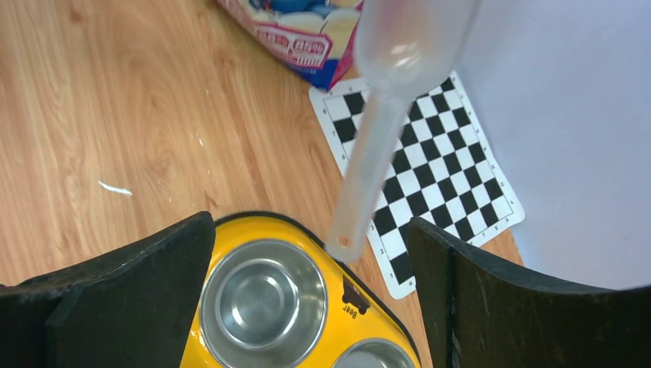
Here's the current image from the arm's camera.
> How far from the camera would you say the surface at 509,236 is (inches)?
23.8 in
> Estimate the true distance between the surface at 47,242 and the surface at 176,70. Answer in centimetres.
23.8 cm
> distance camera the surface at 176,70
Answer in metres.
0.414 m
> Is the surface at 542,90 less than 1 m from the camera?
yes
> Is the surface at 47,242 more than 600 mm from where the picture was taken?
no
